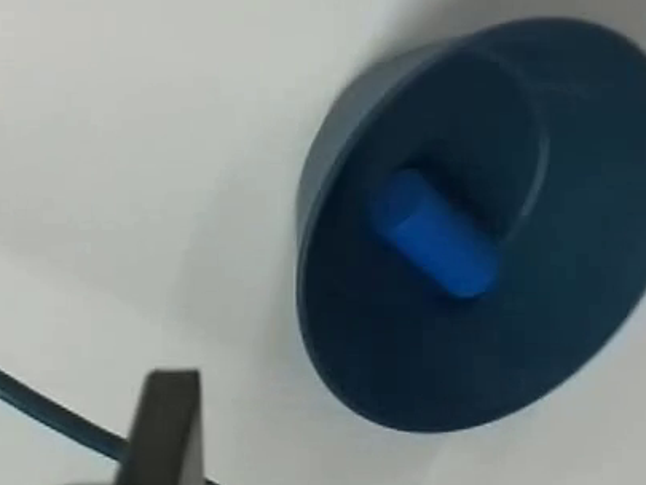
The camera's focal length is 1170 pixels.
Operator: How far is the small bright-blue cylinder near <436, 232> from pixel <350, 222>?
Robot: 37 millimetres
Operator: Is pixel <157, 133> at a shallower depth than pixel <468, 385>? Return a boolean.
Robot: true
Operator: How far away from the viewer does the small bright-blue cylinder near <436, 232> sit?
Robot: 495 millimetres
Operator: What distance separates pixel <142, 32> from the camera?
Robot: 429 millimetres
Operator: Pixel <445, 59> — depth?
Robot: 480 millimetres
